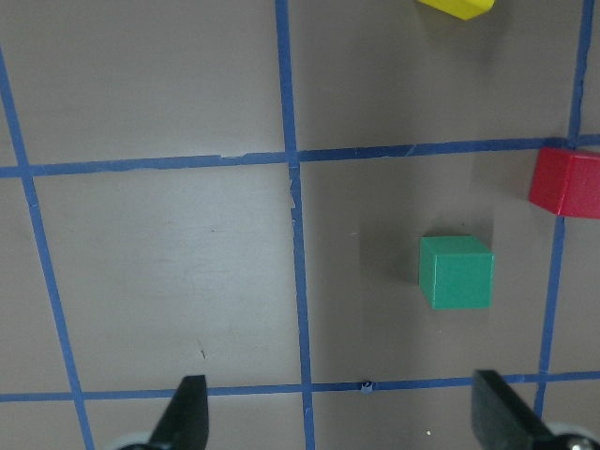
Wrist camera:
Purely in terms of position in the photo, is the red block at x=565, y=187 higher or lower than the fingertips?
higher
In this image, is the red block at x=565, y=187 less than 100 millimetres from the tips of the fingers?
nope
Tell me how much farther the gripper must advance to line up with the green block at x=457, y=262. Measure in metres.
approximately 0.198 metres
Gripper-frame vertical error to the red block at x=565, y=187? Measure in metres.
0.068 metres up
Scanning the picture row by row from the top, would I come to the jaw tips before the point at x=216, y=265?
nope
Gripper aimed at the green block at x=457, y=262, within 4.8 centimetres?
nope
